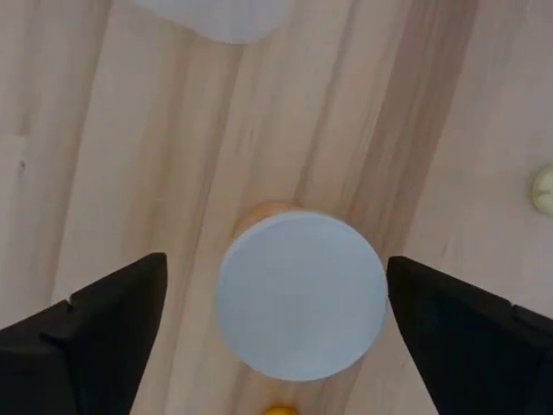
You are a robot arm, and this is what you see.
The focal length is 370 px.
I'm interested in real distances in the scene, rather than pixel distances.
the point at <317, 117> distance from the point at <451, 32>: 59 millimetres
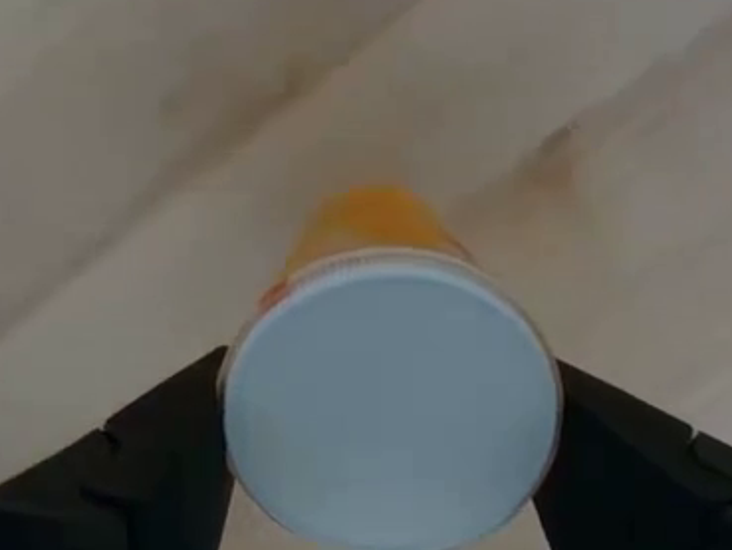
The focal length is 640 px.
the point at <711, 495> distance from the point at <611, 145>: 114 millimetres
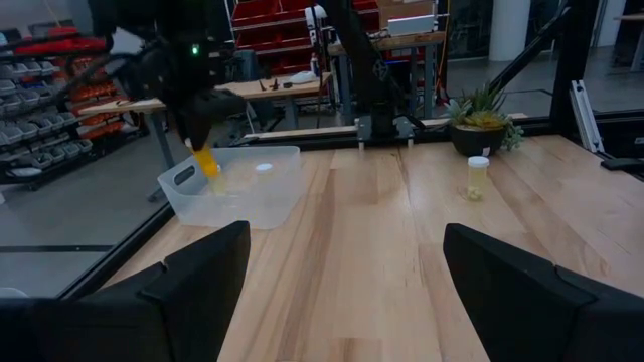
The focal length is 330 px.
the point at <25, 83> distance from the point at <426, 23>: 3921 millimetres
